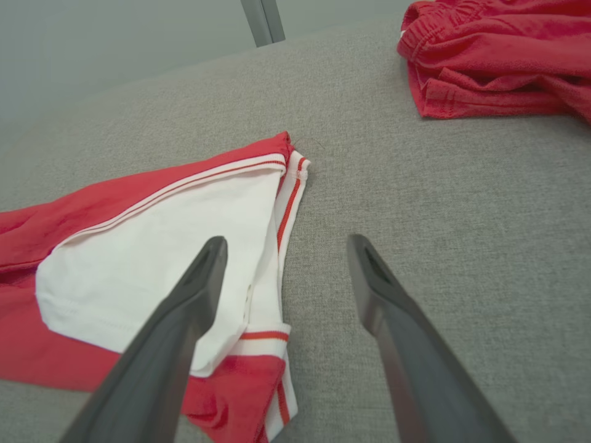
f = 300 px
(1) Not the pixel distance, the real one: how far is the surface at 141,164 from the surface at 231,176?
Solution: ~120 mm
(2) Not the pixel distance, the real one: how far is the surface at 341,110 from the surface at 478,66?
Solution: ~89 mm
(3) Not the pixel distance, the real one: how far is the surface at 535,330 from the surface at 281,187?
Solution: ~142 mm
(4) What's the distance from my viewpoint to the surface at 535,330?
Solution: ~128 mm
